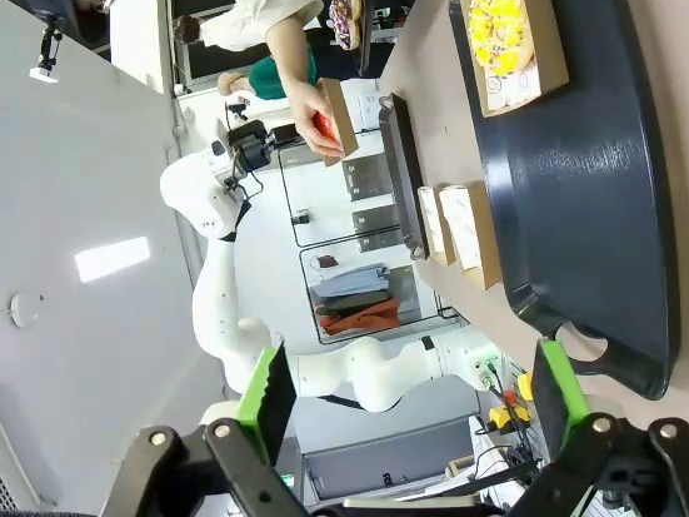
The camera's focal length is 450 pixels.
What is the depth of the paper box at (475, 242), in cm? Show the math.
Physical span ≈ 14.9 cm
Edge pixels: (460, 186), (488, 288)
Span in pixels = √((488 - 460)² + (288 - 186)²) = 106 px
Distance = focal length × physical span / span in pixels = 450 × 14.9 / 106 = 63.3 cm
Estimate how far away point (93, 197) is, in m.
2.351
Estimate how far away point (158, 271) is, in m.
3.222
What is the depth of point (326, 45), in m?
2.877
